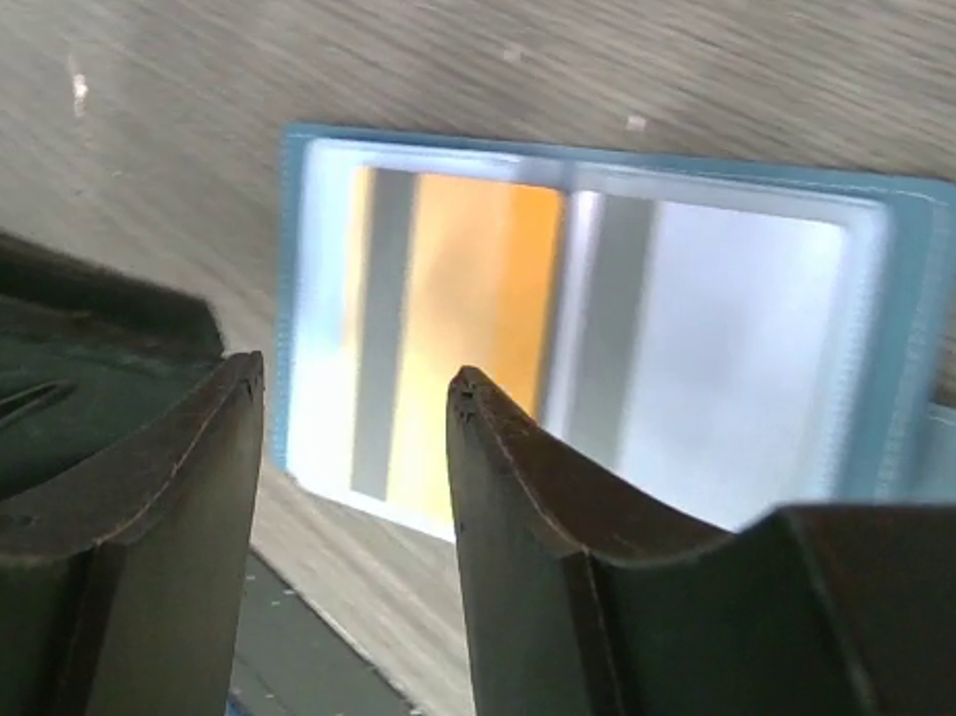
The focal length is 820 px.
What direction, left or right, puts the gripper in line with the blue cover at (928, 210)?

Right

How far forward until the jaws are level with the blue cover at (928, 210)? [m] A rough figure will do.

About 0.02 m

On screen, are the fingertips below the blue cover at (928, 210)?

Yes

